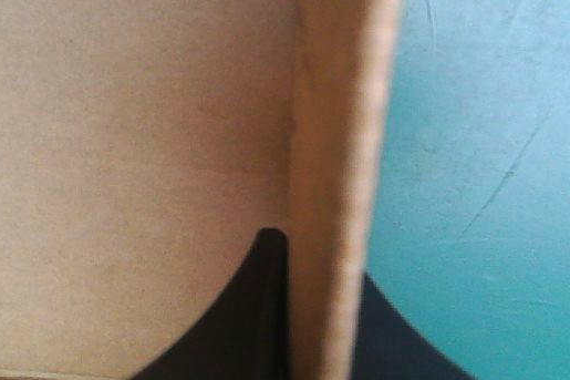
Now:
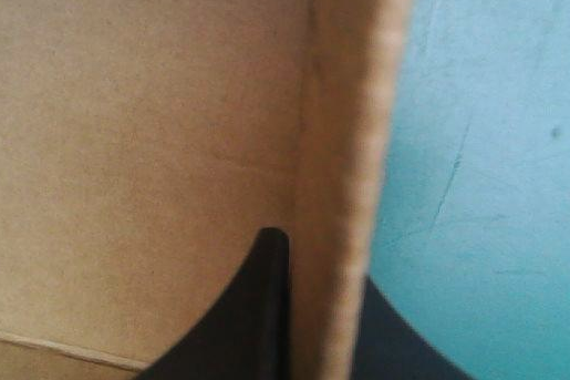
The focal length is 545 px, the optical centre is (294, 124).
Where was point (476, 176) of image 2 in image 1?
[529, 192]
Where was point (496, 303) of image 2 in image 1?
[513, 331]
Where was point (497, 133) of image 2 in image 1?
[569, 145]
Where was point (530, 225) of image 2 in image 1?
out of view
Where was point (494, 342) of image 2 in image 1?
[499, 370]
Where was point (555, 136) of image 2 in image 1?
out of view
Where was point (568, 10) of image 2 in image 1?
out of view
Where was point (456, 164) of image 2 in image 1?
[509, 174]
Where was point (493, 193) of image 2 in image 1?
[543, 214]
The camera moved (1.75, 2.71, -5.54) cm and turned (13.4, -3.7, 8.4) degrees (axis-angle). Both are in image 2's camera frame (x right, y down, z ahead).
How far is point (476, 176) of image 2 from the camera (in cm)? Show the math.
In image 1: (529, 192)
Lens distortion: small
With the camera's turn undone = (529, 192) rotated by (-13.4, 3.7, -8.4) degrees = (604, 290)
Disparity in x = 604 - 476 = 128 px
Pixels from centre = 604 - 294 = 310 px
Depth = (focal length · move right - pixels from centre · move ahead) / disparity = (545 · 1.75 - 310 · (-5.54)) / 128 = (953.75 - (-1717.4)) / 128 = 2671.15 / 128 = 20.9 cm
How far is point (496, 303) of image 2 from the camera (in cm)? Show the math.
In image 1: (513, 331)
Lens distortion: small
With the camera's turn undone = (513, 331) rotated by (-13.4, 3.7, -8.4) degrees = (629, 459)
Disparity in y = 459 - 303 = 156 px
Pixels from centre = 459 - 124 = 335 px
Depth = (focal length · move down - pixels from centre · move ahead) / disparity = (545 · 2.71 - 335 · (-5.54)) / 156 = (1476.95 - (-1855.9)) / 156 = 3332.85 / 156 = 21.4 cm
